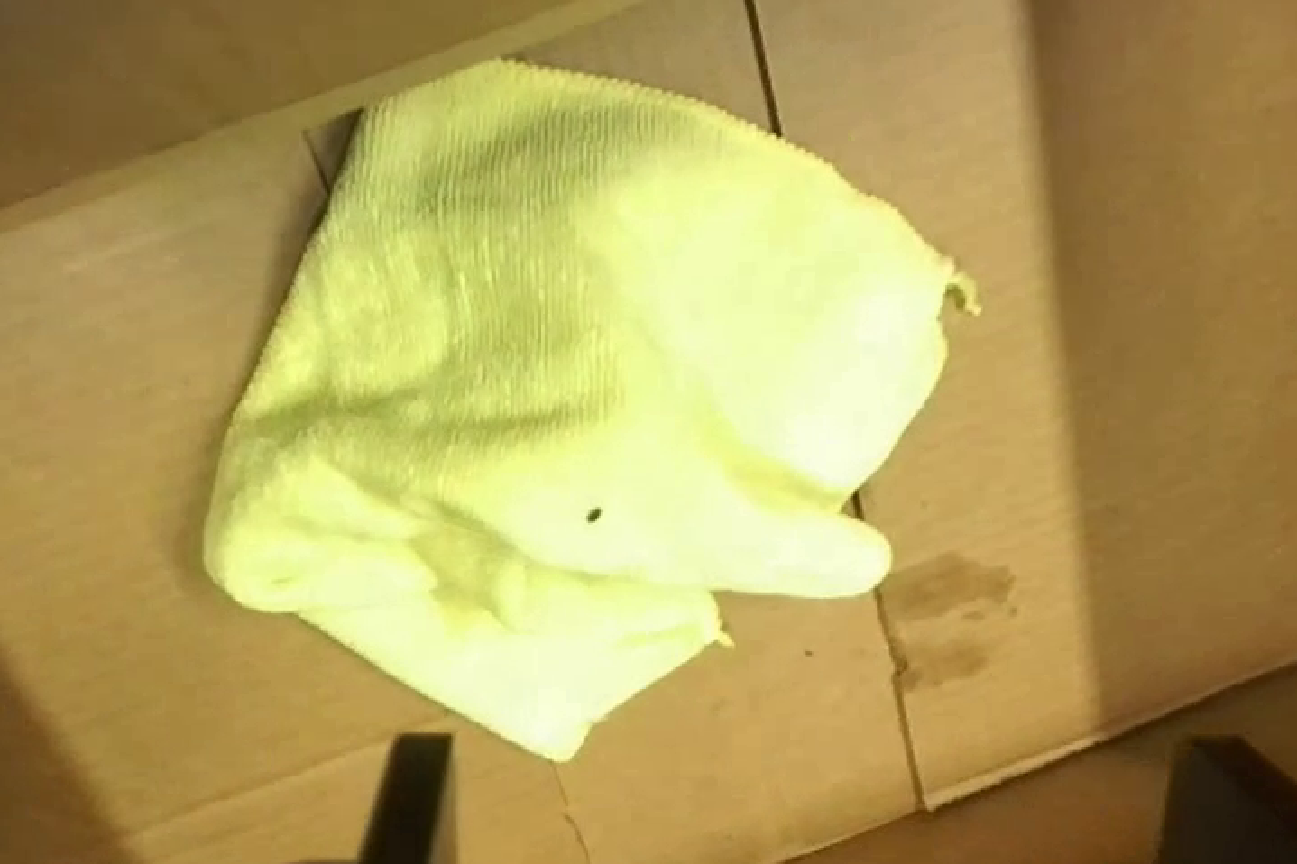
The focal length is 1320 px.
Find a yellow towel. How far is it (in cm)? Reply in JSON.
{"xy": [603, 356], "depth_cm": 28.5}
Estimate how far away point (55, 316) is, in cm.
31.1
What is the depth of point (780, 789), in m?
0.425
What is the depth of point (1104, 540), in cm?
41.4
